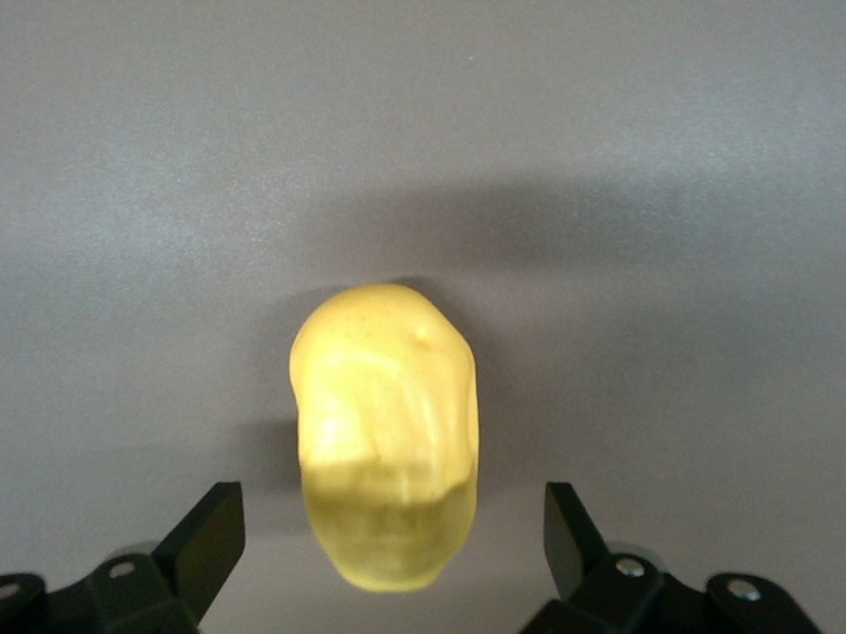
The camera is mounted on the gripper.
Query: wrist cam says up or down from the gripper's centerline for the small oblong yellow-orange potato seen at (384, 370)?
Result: Up.
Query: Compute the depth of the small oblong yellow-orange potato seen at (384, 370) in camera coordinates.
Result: The depth is 13.1 cm.
